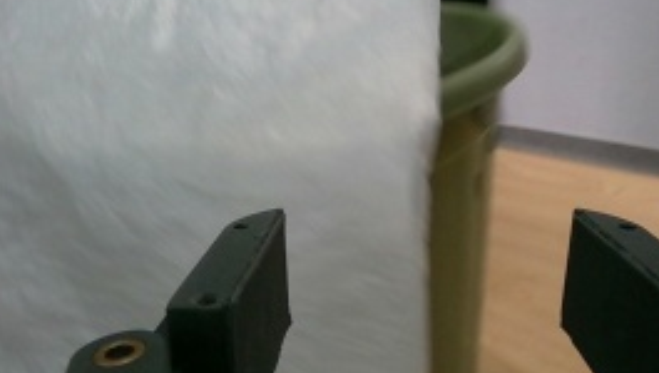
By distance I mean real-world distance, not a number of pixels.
<question>Please give distance of pixel (513, 220) from pixel (580, 190).</question>
<answer>8.1 centimeters</answer>
<question>Pixel (513, 220) is how far from the camera?</question>
<answer>45.2 centimeters</answer>
<question>Quick one: depth of pixel (185, 322)?</question>
<answer>6.7 centimeters</answer>
<question>Tell me how far into the scene pixel (642, 58) sits, measured from the camera.</question>
<answer>159.4 centimeters</answer>
<question>depth from camera for pixel (167, 180)</question>
<answer>17.0 centimeters</answer>
<question>Would you say pixel (580, 190) or pixel (473, 110) is farther from the camera?</question>
<answer>pixel (580, 190)</answer>
